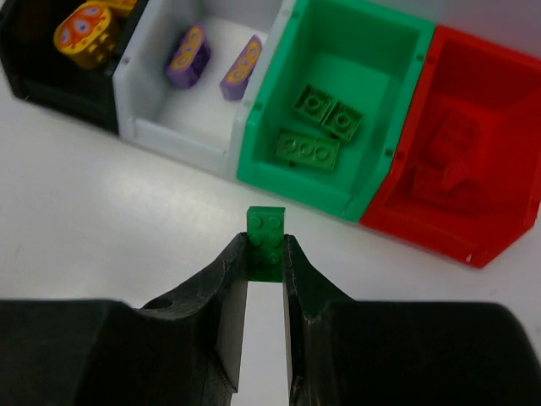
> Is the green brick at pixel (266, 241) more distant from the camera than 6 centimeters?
Yes
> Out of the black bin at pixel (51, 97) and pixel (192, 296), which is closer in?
Pixel (192, 296)
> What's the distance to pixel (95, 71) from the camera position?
35.8 centimeters
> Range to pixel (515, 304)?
32.4 centimeters
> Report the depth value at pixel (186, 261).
33.3 centimeters
